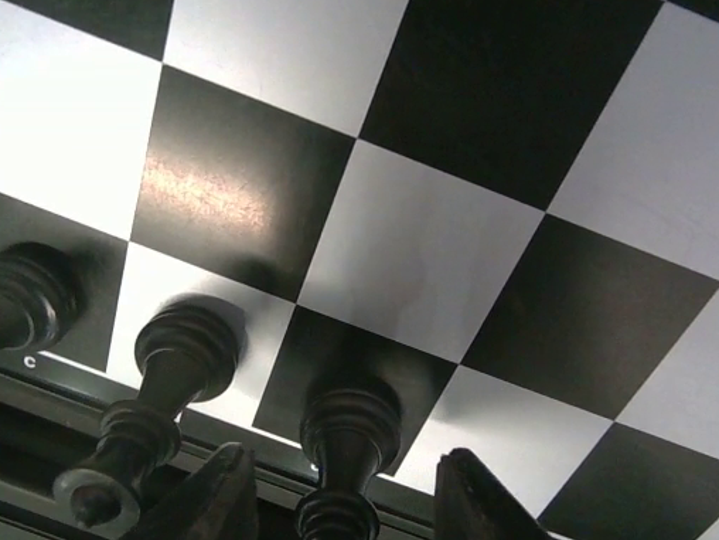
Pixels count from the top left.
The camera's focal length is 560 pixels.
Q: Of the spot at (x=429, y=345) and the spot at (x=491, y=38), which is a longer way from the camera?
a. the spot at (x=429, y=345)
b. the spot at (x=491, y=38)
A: a
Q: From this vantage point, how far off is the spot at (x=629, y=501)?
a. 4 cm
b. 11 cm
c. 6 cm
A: b
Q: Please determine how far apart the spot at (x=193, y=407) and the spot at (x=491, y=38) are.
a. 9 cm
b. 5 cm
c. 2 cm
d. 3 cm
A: a
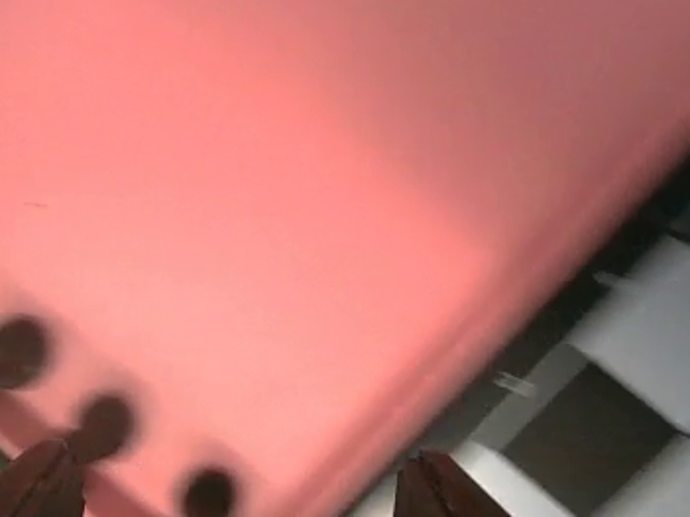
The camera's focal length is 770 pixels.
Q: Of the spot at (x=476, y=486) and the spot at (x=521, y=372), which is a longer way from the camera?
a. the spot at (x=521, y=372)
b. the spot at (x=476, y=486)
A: a
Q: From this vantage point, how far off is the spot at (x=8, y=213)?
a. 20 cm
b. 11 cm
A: a
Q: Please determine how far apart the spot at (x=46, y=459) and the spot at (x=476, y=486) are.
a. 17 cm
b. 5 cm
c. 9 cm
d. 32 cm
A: b
